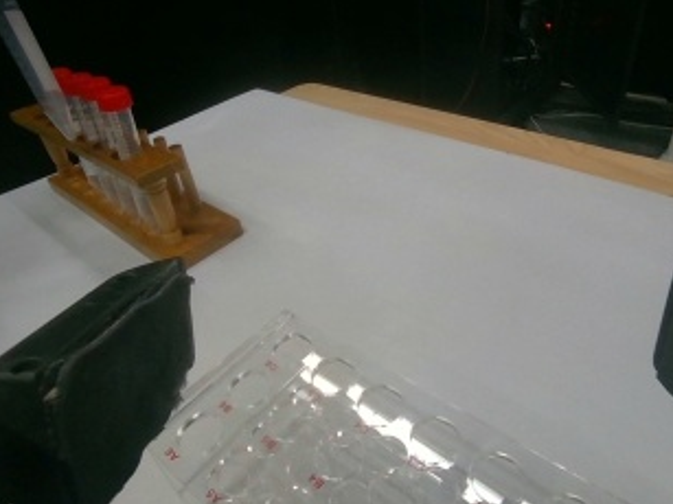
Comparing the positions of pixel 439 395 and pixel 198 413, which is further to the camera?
pixel 439 395

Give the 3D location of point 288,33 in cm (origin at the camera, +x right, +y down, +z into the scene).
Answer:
(-14.7, -68.3, 149.9)

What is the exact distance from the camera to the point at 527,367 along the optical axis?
26.3 cm

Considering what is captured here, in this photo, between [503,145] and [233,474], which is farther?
[503,145]

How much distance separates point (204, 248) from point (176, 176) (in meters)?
0.068

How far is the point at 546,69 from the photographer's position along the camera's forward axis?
1890mm

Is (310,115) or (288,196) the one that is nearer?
(288,196)

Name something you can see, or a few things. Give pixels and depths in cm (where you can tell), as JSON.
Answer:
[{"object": "clear well plate", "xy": [349, 437]}, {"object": "rack", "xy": [145, 211], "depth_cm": 38.0}]

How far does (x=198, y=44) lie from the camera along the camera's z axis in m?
1.242

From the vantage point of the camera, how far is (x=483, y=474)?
0.153 metres

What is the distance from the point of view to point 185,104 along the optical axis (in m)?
1.256

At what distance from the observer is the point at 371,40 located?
67.20 inches

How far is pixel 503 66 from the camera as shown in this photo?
63.62 inches

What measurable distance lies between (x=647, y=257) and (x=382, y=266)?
0.613 feet

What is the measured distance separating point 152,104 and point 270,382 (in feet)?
3.744

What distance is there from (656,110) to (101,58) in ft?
6.498

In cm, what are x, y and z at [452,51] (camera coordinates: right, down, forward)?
(39.0, -67.0, 155.6)

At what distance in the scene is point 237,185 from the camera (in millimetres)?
476
